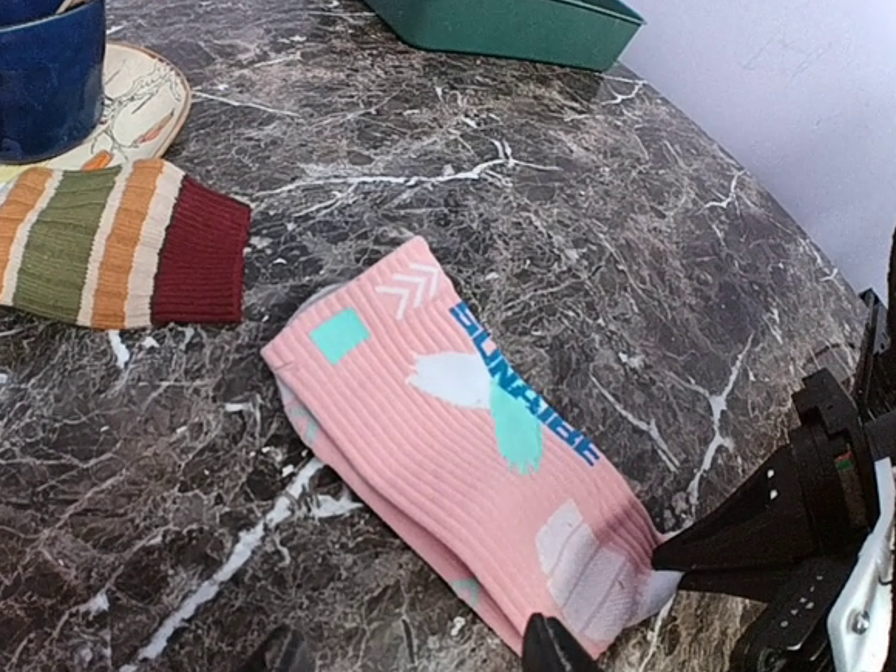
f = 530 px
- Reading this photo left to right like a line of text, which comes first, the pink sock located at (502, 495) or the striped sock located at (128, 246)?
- The striped sock.
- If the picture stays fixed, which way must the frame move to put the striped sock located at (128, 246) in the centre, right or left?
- Left.
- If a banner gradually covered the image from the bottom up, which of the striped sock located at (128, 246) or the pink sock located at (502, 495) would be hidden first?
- The pink sock.
